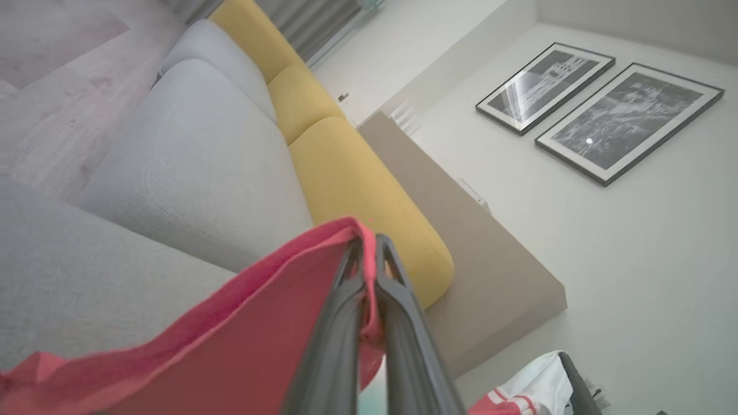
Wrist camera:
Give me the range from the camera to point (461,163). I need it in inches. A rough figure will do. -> About 62 inches from the camera.
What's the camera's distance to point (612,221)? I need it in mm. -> Somewhere near 1036 millimeters.
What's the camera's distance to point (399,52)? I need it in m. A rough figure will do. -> 2.16 meters from the camera.
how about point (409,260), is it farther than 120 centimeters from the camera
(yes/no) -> no
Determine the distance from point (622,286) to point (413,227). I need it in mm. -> It's about 738 millimeters.
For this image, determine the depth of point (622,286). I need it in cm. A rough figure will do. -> 91 centimeters from the camera.
